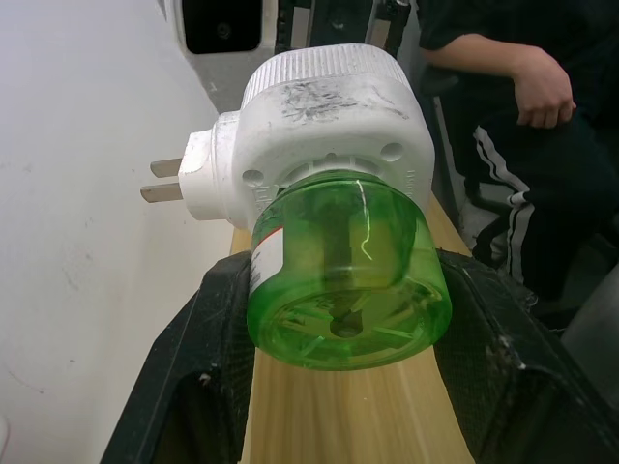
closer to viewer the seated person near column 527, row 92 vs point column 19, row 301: point column 19, row 301
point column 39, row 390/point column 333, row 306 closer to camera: point column 333, row 306
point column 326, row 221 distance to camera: 74 mm
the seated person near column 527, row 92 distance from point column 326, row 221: 821 mm
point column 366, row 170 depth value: 86 mm
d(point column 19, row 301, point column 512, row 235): 885 mm
